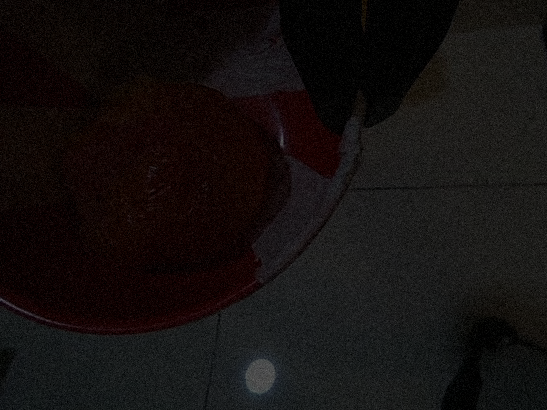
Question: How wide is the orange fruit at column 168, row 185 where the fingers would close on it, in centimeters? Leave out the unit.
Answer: 7.0

